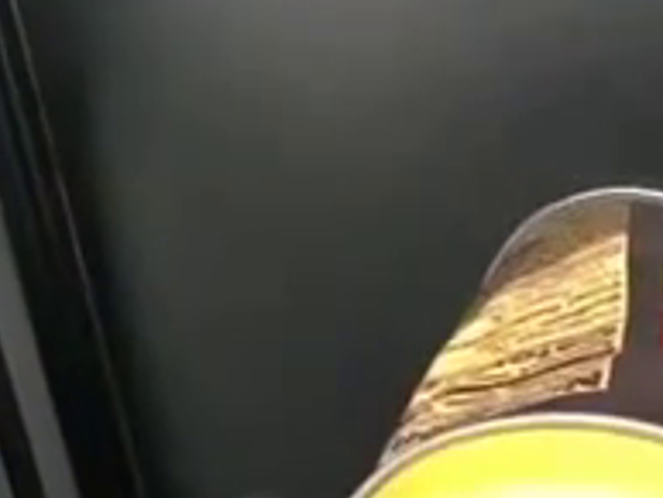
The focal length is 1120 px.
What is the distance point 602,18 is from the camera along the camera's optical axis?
174 millimetres

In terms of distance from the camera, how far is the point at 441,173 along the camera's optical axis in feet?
0.62

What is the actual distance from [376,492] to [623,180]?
0.351 ft

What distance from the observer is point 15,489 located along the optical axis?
21.4cm

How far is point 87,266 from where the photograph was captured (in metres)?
0.22

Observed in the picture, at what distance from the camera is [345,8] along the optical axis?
187 mm

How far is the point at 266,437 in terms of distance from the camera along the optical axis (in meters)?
0.21

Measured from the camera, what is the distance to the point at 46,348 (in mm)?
207

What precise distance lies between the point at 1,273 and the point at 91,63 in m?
0.04

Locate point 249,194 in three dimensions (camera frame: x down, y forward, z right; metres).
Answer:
(-0.009, 0.202, -0.014)

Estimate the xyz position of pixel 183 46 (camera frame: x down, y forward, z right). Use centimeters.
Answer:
(-3.4, 19.9, -2.4)

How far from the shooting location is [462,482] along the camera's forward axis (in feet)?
0.26

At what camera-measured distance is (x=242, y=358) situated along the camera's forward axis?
211 mm

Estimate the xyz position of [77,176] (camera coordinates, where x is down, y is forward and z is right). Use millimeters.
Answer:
(-12, 212, -46)
